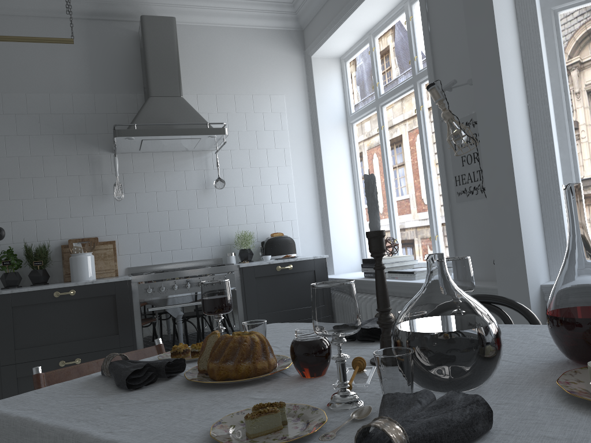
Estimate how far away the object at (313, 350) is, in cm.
111.7
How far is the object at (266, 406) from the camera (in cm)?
82.2
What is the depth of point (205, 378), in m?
1.187
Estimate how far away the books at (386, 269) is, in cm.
380.8
